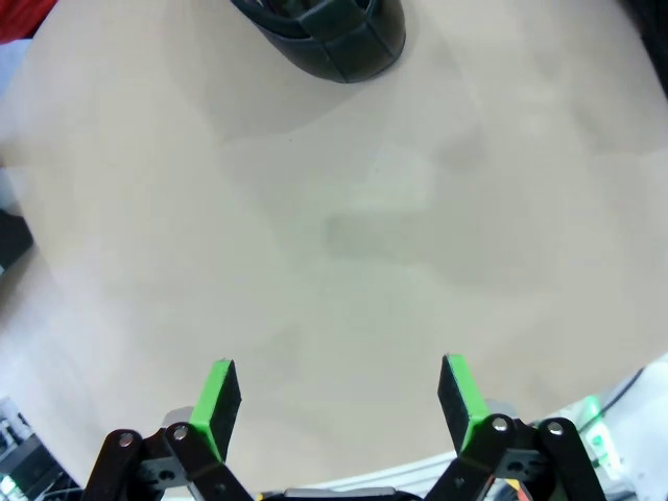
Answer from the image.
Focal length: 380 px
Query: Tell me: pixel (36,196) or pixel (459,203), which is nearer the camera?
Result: Pixel (459,203)
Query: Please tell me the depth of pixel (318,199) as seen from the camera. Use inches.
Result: About 10.3 inches
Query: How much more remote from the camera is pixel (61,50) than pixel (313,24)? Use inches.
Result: About 5.3 inches
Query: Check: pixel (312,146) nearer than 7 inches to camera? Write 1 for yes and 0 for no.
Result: 0
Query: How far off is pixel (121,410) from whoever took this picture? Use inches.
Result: About 16.2 inches
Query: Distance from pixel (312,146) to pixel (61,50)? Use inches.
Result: About 11.6 inches
